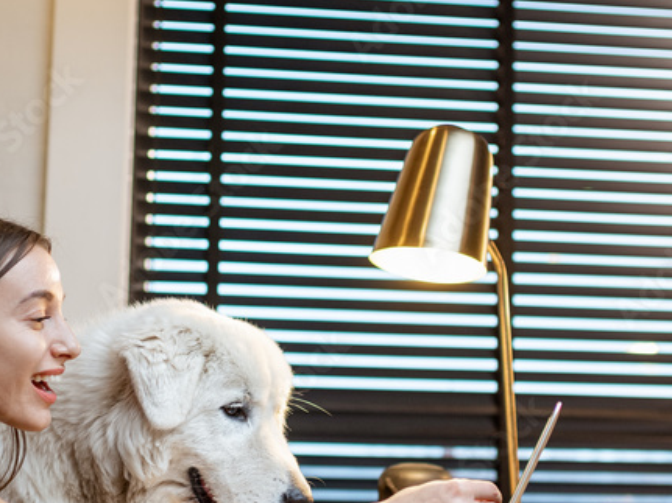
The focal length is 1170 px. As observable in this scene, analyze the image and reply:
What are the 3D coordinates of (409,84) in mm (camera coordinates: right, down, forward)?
(194, -443, 3104)

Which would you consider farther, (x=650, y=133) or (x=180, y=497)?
(x=650, y=133)

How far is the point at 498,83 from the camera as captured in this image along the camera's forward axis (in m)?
3.14

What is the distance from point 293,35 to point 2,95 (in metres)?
0.77

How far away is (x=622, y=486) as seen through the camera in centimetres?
305

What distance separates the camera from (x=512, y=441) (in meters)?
2.04

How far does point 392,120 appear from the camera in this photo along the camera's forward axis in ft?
10.1

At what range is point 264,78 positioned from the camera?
3.04m

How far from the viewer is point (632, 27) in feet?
10.5

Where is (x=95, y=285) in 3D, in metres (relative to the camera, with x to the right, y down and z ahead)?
(-0.56, 0.08, 2.72)

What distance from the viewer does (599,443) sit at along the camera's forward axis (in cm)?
305

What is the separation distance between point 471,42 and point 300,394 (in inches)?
41.2

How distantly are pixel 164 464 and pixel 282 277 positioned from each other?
48.9 inches

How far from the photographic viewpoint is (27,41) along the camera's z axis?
2823mm

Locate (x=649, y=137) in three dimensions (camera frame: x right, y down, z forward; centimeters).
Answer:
(85, -31, 318)

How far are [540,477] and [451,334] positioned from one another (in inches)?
17.4

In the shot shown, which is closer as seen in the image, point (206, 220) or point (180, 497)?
point (180, 497)

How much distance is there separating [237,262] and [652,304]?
1106mm

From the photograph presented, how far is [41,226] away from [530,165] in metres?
1.27

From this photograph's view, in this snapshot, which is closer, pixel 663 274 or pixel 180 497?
pixel 180 497

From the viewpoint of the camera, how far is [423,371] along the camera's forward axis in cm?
299
